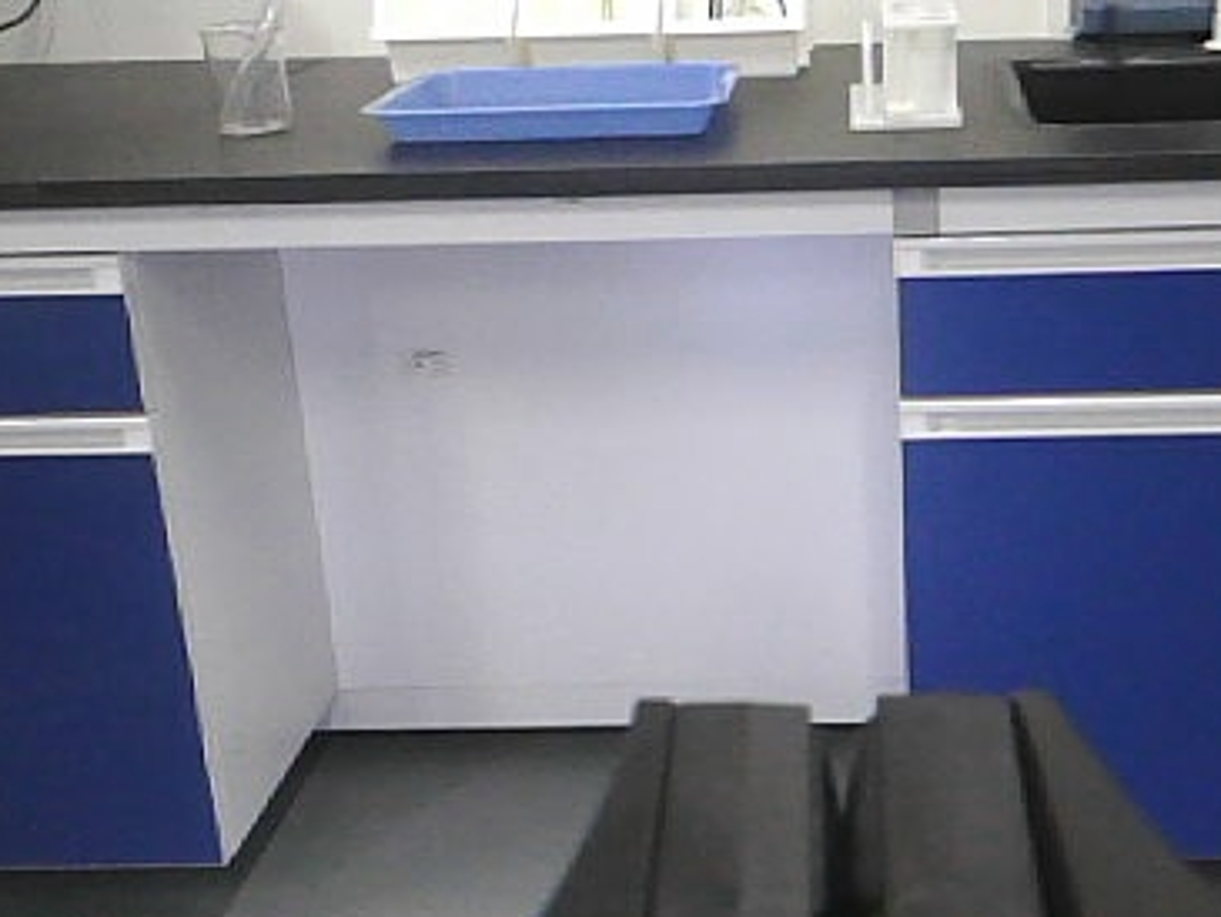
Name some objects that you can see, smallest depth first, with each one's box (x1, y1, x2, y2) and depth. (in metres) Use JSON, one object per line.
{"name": "glass beaker", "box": [201, 23, 291, 137], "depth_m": 1.545}
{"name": "blue plastic tray", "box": [365, 60, 736, 144], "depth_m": 1.693}

